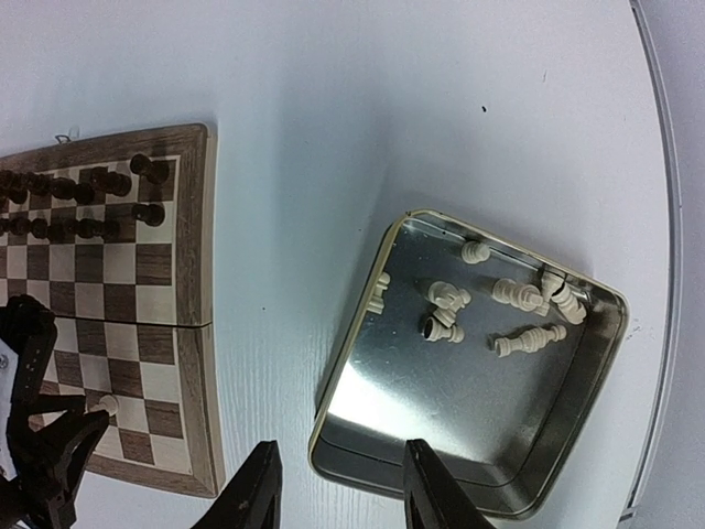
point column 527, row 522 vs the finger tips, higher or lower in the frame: lower
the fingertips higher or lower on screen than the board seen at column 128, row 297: lower
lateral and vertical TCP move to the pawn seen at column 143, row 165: 0.127 m left, then 0.050 m up
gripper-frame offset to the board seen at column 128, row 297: 0.156 m left, then 0.042 m down, then 0.151 m forward
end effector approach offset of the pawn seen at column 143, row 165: 0.162 m
